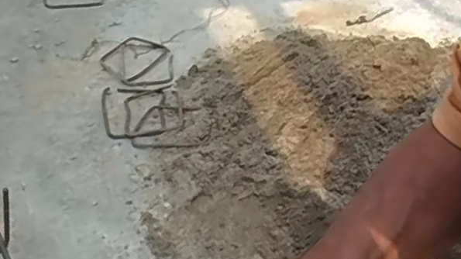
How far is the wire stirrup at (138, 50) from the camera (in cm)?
76.4
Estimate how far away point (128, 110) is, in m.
0.68
